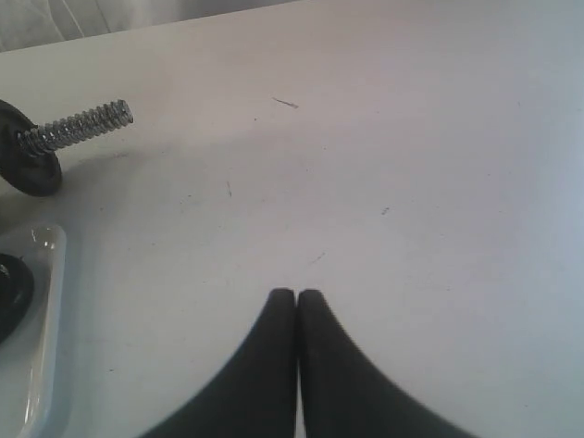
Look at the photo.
Distance of the tray at (x=43, y=274) from the lens? Use mm. A rough figure will do.
340
How far back is the point at (x=441, y=18) relative to the point at (x=486, y=180), as seen by the camera? Use mm. A rough figure will do.
172
How do the point at (x=324, y=94) and the point at (x=97, y=335) compare, which is closer to the camera?
point at (x=97, y=335)
Please verify whether the lens is less than 600 mm from the point at (x=294, y=189).
Yes.
Does the point at (x=275, y=240) or the point at (x=423, y=297) sit farther from the camera?
point at (x=275, y=240)
Tell me the distance between the point at (x=324, y=94) and the tray at (x=43, y=274). Use mm. A rough figure will do.
277
